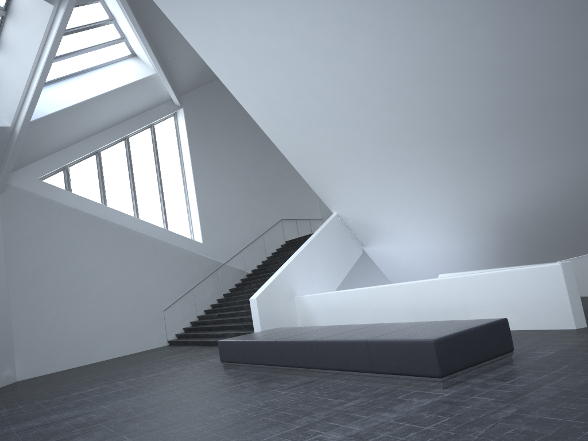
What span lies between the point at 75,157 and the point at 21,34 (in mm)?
5482

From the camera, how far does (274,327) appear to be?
1375 cm

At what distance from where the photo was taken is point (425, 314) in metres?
10.8

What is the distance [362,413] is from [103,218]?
47.8 feet

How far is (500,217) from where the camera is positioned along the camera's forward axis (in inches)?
506

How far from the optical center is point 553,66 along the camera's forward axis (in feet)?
26.6

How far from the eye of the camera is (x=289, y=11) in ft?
33.8

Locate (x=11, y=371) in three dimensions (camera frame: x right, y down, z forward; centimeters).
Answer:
(-803, 430, 1446)

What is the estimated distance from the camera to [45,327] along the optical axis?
15.6 m

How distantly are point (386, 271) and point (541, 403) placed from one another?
54.4 feet

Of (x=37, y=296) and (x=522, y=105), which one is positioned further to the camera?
(x=37, y=296)

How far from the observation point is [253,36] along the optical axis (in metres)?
11.7

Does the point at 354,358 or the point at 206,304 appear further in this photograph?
the point at 206,304

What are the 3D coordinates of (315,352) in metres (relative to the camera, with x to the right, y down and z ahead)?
(0.33, 2.01, 7.73)

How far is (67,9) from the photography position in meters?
12.1

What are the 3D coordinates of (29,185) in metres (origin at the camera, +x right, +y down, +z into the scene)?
(-8.36, -1.10, 16.10)

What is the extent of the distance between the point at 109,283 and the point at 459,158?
1222 cm

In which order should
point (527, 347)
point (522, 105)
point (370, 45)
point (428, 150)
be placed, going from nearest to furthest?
point (527, 347) < point (522, 105) < point (370, 45) < point (428, 150)

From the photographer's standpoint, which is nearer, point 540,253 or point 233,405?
point 233,405

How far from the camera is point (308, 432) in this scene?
5.04 m

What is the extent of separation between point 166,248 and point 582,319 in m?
14.8

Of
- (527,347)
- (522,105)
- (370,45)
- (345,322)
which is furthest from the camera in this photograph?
(345,322)

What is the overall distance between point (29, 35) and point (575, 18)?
39.2ft
